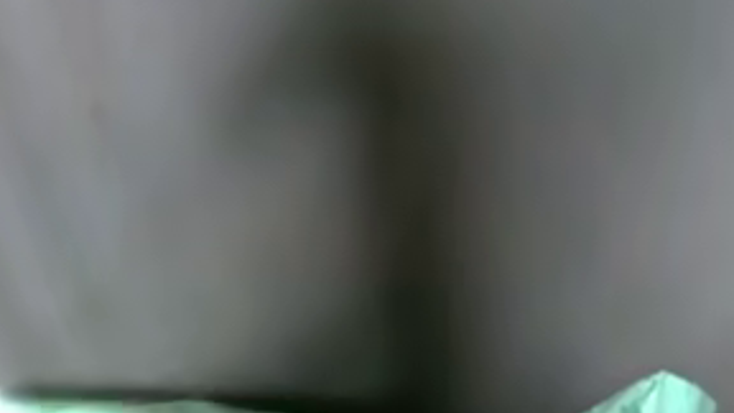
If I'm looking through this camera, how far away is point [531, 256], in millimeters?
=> 104 mm, roughly.
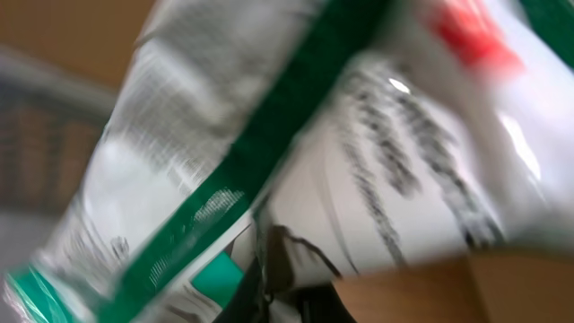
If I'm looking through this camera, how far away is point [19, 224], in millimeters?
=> 363 mm, roughly.
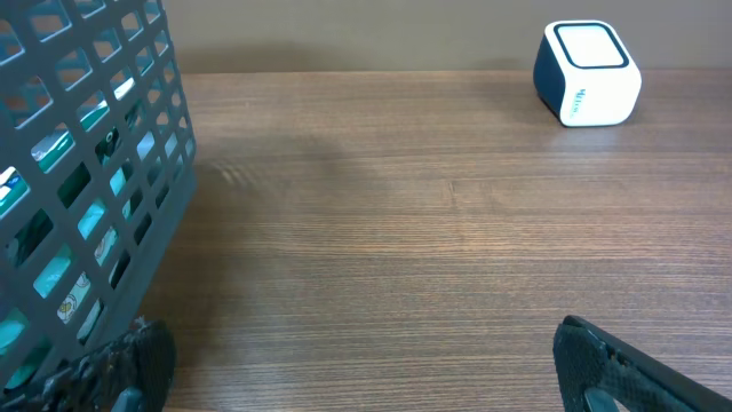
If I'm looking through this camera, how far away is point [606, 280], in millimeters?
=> 283 mm, roughly.
